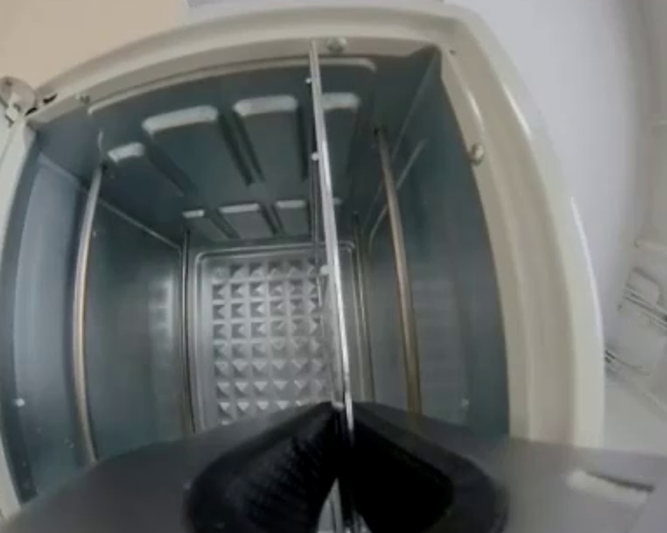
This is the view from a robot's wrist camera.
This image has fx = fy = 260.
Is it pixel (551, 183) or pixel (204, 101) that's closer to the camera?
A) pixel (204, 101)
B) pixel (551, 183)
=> B
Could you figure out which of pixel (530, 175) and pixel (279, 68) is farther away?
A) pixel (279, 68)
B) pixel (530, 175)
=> A
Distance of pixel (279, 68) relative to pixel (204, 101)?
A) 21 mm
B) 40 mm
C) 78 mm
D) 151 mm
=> B
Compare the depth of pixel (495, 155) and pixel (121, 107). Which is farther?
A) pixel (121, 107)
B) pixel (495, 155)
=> A
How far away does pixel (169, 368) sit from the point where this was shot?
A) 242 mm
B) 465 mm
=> A
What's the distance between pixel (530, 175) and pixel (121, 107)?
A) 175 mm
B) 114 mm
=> A
